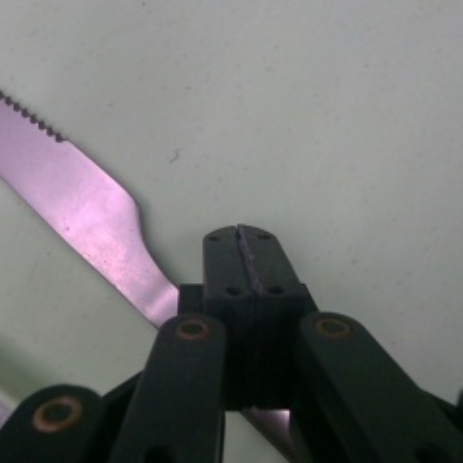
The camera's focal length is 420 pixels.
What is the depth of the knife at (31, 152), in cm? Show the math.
Physical size ≈ 2.0 cm
Edges: (4, 180), (55, 129)
Size in the image = √((55 − 4)² + (180 − 129)²) = 72 px
Depth = focal length × physical size ÷ size in the image = 420 × 2.0 ÷ 72 = 11.7 cm
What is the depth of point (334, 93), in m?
0.113
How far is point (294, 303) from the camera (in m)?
0.074
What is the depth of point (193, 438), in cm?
4.8
